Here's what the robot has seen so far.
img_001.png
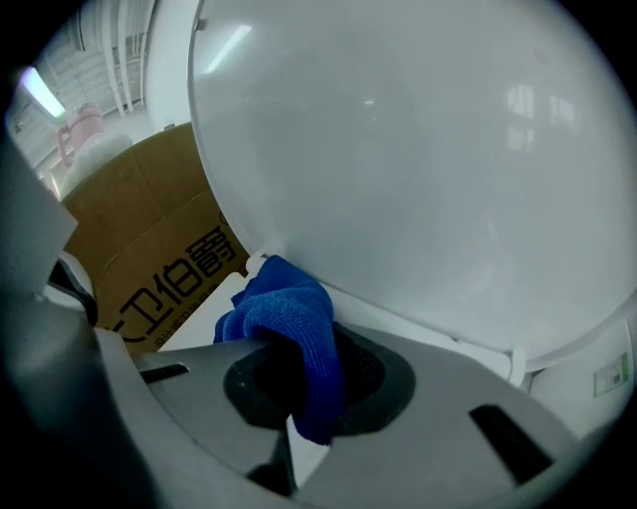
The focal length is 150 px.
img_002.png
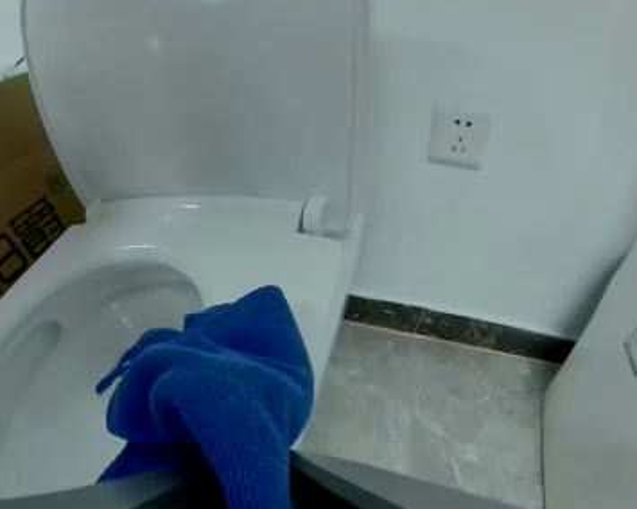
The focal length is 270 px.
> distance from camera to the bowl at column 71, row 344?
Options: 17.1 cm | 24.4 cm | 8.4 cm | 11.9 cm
24.4 cm
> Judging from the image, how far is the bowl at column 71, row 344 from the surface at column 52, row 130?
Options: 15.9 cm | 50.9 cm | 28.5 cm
28.5 cm
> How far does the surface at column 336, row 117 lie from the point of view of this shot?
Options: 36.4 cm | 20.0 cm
20.0 cm
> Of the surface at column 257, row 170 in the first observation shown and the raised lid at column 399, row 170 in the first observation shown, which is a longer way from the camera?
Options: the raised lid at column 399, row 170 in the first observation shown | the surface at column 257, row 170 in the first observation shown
the surface at column 257, row 170 in the first observation shown
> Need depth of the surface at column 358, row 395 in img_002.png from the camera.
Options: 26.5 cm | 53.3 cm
53.3 cm
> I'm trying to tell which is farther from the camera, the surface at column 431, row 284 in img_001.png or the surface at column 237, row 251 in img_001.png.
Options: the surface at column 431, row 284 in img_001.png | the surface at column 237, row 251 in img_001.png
the surface at column 237, row 251 in img_001.png
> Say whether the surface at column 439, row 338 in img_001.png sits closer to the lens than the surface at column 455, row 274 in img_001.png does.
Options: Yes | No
No
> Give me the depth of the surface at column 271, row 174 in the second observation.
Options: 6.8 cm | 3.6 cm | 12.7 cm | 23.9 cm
23.9 cm
